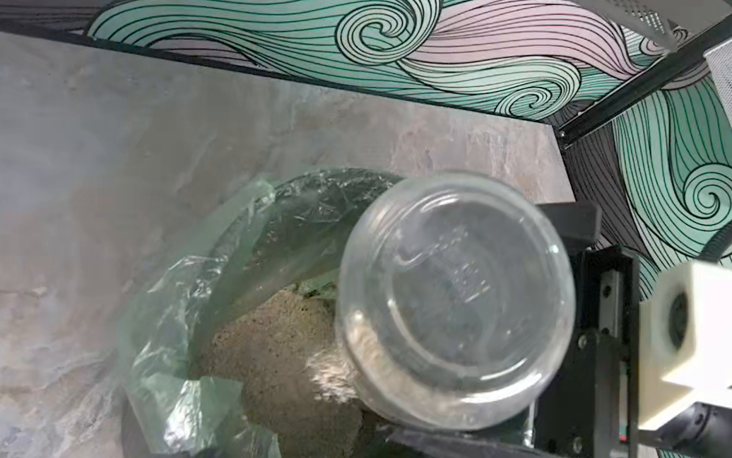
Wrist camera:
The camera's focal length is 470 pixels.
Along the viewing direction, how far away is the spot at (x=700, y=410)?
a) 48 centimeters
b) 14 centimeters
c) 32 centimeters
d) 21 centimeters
d) 21 centimeters
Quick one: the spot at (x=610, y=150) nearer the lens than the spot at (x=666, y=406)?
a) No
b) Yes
a) No
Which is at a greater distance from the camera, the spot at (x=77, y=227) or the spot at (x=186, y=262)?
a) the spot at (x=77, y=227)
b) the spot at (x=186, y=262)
a) the spot at (x=77, y=227)
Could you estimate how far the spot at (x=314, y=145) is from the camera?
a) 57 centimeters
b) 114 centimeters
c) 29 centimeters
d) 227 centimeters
a) 57 centimeters
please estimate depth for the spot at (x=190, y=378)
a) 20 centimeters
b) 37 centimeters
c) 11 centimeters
a) 20 centimeters
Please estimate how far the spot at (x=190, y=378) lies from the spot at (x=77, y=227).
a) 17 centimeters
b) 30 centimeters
b) 30 centimeters
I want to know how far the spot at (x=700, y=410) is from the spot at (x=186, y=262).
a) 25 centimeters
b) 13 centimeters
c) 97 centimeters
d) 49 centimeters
a) 25 centimeters
